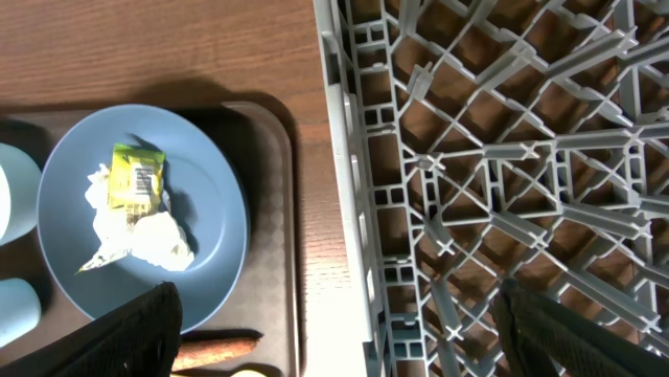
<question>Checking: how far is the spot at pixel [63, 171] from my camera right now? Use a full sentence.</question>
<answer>From where the picture was taken, the spot at pixel [63, 171] is about 30.5 centimeters away.</answer>
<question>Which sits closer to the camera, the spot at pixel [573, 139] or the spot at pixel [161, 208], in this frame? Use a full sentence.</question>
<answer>From the camera's viewpoint, the closer of the spot at pixel [573, 139] and the spot at pixel [161, 208] is the spot at pixel [573, 139].</answer>
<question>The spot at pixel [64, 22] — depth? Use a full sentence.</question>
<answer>Looking through the camera, the spot at pixel [64, 22] is about 34.1 centimeters away.</answer>
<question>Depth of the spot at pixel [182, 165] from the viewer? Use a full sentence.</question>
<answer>The spot at pixel [182, 165] appears at a camera distance of 32.5 centimeters.</answer>
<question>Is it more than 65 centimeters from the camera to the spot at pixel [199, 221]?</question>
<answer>no</answer>
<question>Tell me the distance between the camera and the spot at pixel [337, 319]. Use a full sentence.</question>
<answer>In camera coordinates, the spot at pixel [337, 319] has a depth of 31.9 centimeters.</answer>
